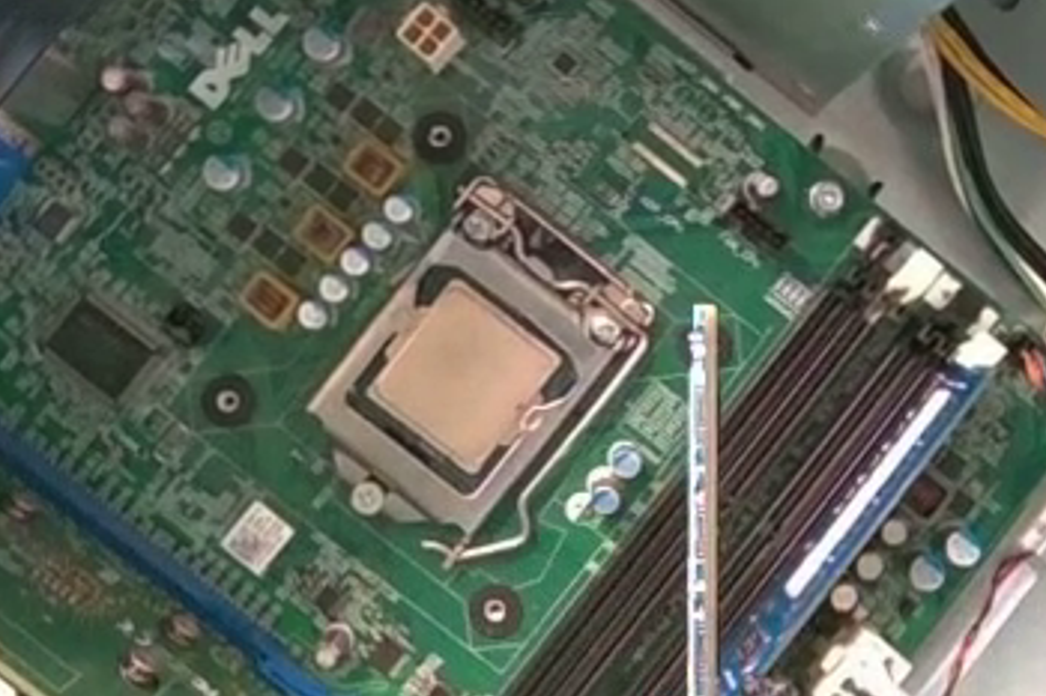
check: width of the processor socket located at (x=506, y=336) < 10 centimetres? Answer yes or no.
Yes.

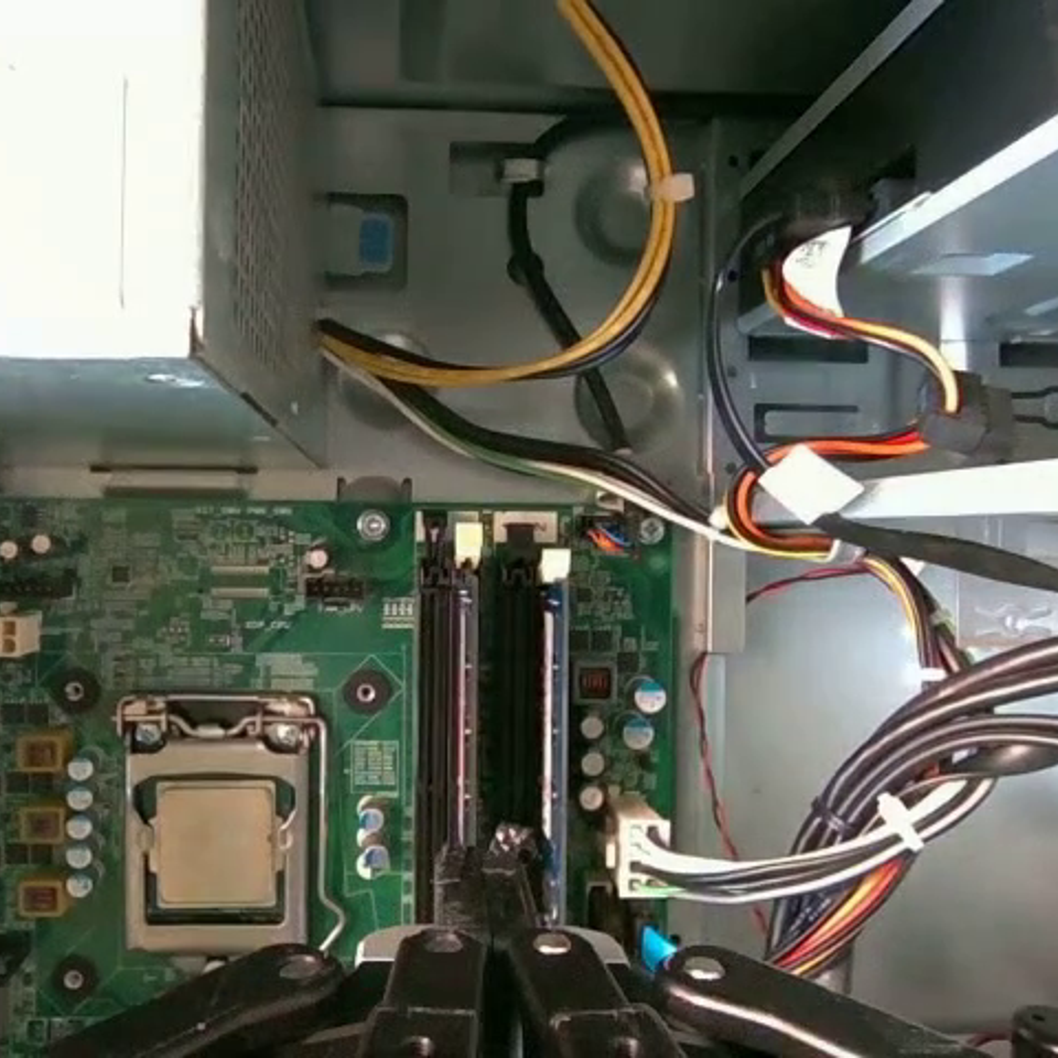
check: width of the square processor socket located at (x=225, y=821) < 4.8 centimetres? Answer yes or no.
Yes.

